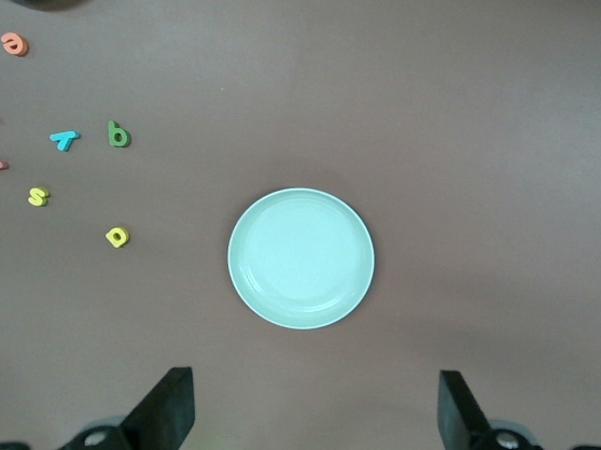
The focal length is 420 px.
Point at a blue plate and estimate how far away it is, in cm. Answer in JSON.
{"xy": [299, 252], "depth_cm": 58.3}
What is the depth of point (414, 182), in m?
0.566
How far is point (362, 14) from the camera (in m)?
0.524
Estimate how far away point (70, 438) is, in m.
0.653
